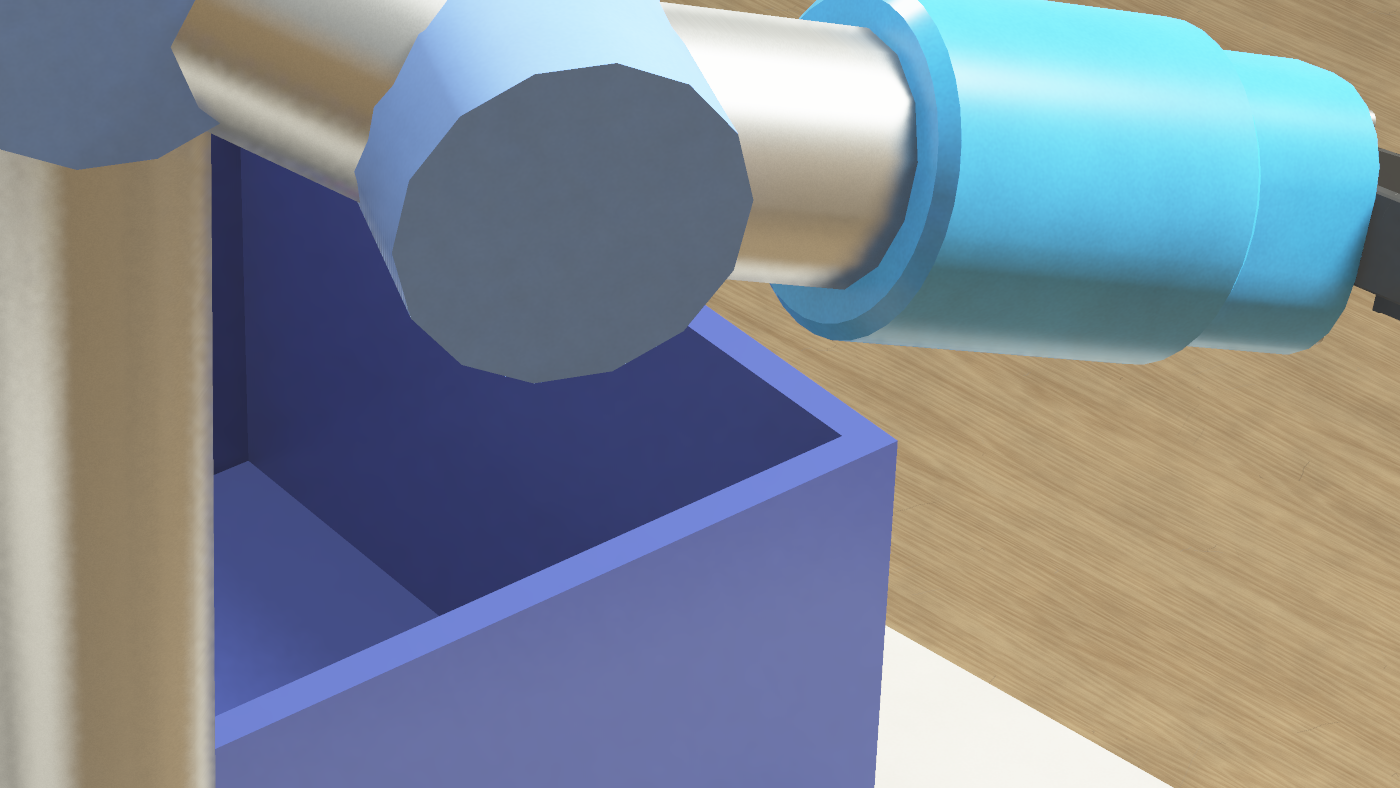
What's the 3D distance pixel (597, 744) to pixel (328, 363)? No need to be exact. Roughly 0.3 meters.
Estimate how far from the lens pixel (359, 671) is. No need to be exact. Roughly 1.2 meters.
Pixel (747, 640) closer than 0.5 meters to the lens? No.
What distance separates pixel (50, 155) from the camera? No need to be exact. Roughly 0.9 meters.
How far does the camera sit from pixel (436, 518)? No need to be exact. Roughly 1.5 meters.
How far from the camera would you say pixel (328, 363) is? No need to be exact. Roughly 1.5 meters.
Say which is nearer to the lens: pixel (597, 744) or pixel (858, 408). Pixel (597, 744).
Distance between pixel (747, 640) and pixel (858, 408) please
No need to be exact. Roughly 1.9 meters.
